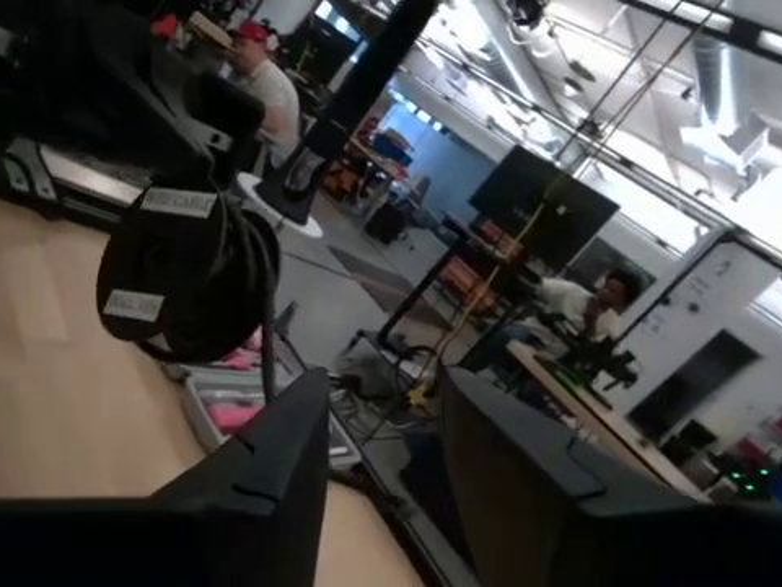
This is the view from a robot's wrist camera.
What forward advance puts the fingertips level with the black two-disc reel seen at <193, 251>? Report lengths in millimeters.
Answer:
81 millimeters
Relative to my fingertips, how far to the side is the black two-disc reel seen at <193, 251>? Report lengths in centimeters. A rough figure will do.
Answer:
6 centimeters left
